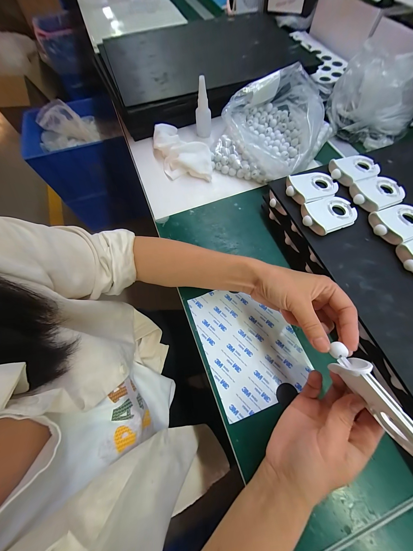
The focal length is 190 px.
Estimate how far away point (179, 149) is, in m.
0.40
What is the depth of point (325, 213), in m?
0.29
